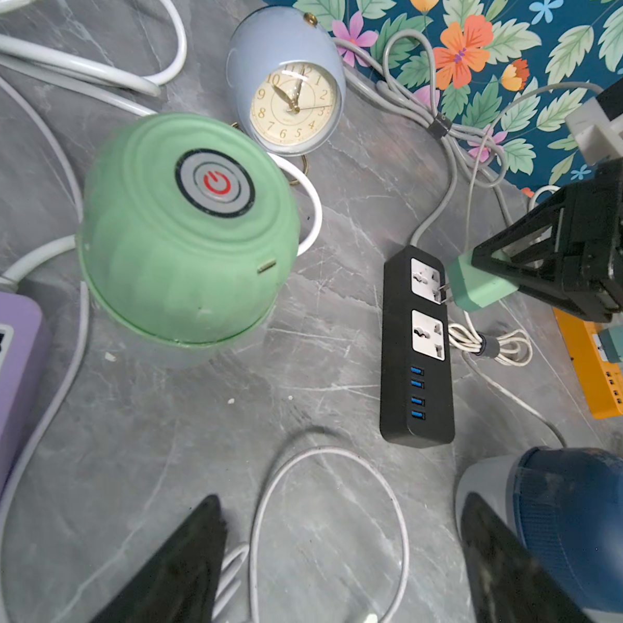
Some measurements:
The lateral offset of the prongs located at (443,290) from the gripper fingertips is 85 millimeters right.
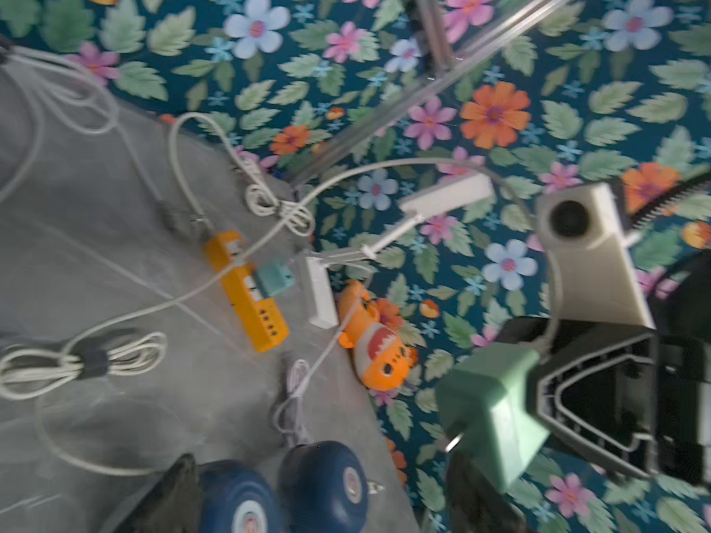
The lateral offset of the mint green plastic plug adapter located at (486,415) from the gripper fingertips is 59 millimeters right.
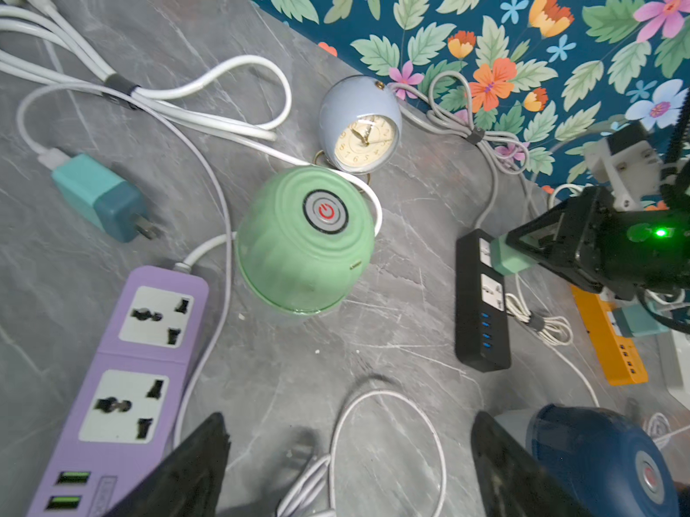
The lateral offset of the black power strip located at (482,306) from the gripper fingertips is 139 millimeters right.
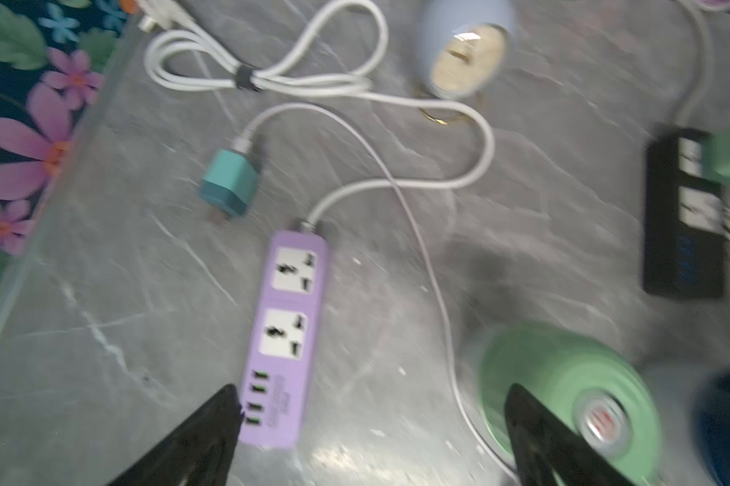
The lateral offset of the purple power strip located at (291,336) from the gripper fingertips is 70 millimeters left.
